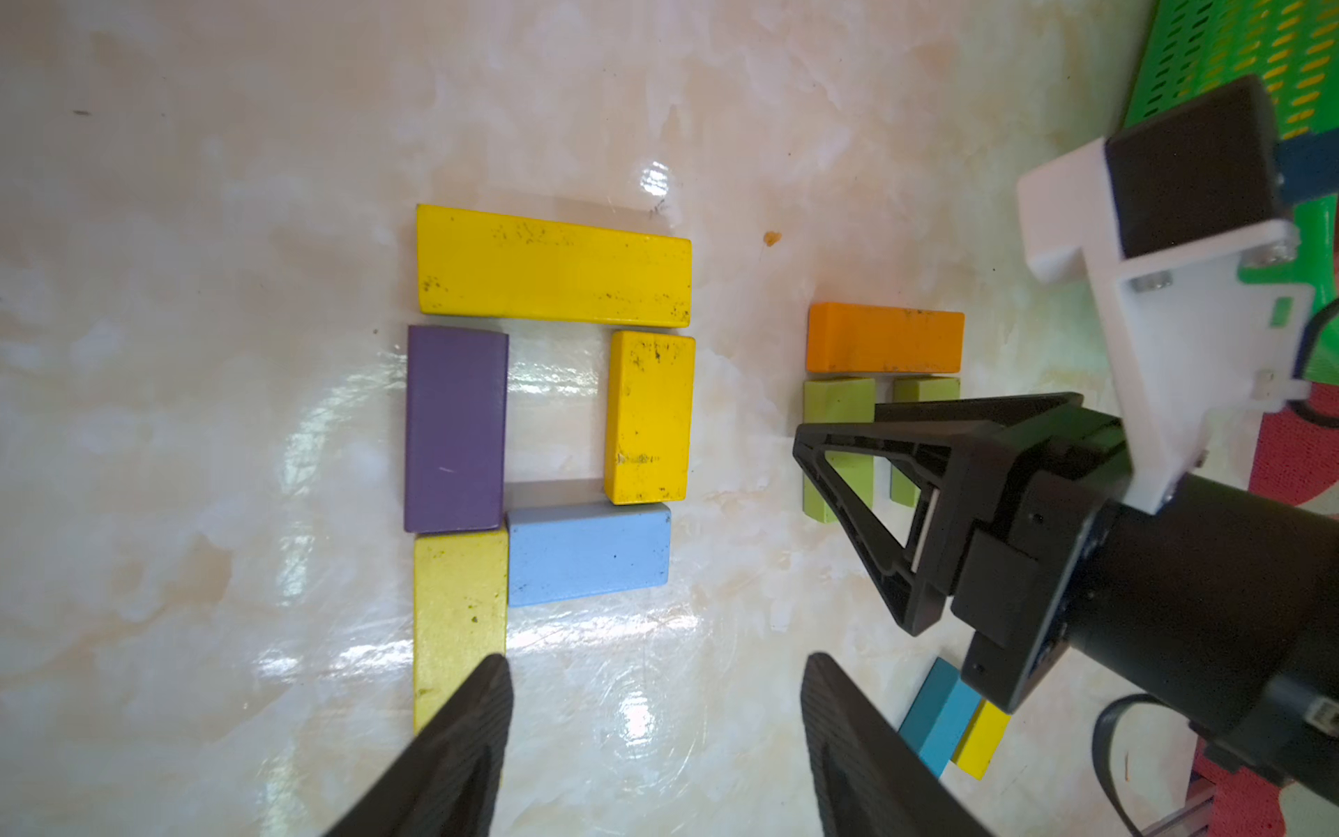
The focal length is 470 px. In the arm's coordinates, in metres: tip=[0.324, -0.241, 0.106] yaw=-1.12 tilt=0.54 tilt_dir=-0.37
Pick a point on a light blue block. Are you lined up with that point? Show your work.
Light blue block: pixel (597, 547)
Where the gripper would land: (574, 540)
Offset right in the picture ≈ 0.008 m
Offset up in the picture ≈ -0.004 m
Picture right, in the arm's axes = (cos(yaw), sin(yaw)) = (cos(-1.12), sin(-1.12)) = (0.436, -0.900)
Picture up, in the arm's axes = (-sin(yaw), cos(yaw)) = (0.900, 0.436)
Move = offset right × picture right + offset up × picture up = 0.008 × (0.436, -0.900) + (-0.004) × (0.900, 0.436) = (0.000, -0.009) m
Goal = tip + move = (0.324, -0.241) + (0.000, -0.009) = (0.324, -0.250) m
Length of the move = √(0.000² + (-0.009)²) = 0.009 m
Lined up (within 0.02 m)? 0.009 < 0.02, so yes
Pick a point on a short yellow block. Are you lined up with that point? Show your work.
Short yellow block: pixel (648, 425)
Where the gripper would land: (574, 540)
Offset right in the picture ≈ 0.028 m
Offset up in the picture ≈ 0.037 m
Picture right, in the arm's axes = (cos(yaw), sin(yaw)) = (cos(-1.12), sin(-1.12)) = (0.436, -0.900)
Picture up, in the arm's axes = (-sin(yaw), cos(yaw)) = (0.900, 0.436)
Move = offset right × picture right + offset up × picture up = 0.028 × (0.436, -0.900) + 0.037 × (0.900, 0.436) = (0.046, -0.009) m
Goal = tip + move = (0.324, -0.241) + (0.046, -0.009) = (0.370, -0.250) m
Length of the move = √(0.046² + (-0.009)²) = 0.047 m
Lined up (within 0.02 m)? 0.047 ≥ 0.02, so no
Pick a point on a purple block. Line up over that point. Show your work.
Purple block: pixel (457, 358)
Where the gripper would land: (574, 540)
Offset right in the picture ≈ -0.035 m
Offset up in the picture ≈ 0.060 m
Picture right, in the arm's axes = (cos(yaw), sin(yaw)) = (cos(-1.12), sin(-1.12)) = (0.436, -0.900)
Picture up, in the arm's axes = (-sin(yaw), cos(yaw)) = (0.900, 0.436)
Move = offset right × picture right + offset up × picture up = -0.035 × (0.436, -0.900) + 0.060 × (0.900, 0.436) = (0.039, 0.058) m
Goal = tip + move = (0.324, -0.241) + (0.039, 0.058) = (0.363, -0.183) m
Length of the move = √(0.039² + 0.058²) = 0.070 m
Lined up before the move (within 0.02 m)? 0.070 ≥ 0.02, so no
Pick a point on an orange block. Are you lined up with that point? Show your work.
Orange block: pixel (862, 338)
Where the gripper would land: (574, 540)
Offset right in the picture ≈ 0.130 m
Offset up in the picture ≈ 0.068 m
Picture right, in the arm's axes = (cos(yaw), sin(yaw)) = (cos(-1.12), sin(-1.12)) = (0.436, -0.900)
Picture up, in the arm's axes = (-sin(yaw), cos(yaw)) = (0.900, 0.436)
Move = offset right × picture right + offset up × picture up = 0.130 × (0.436, -0.900) + 0.068 × (0.900, 0.436) = (0.118, -0.087) m
Goal = tip + move = (0.324, -0.241) + (0.118, -0.087) = (0.442, -0.328) m
Length of the move = √(0.118² + (-0.087)²) = 0.147 m
Lined up (within 0.02 m)? 0.147 ≥ 0.02, so no
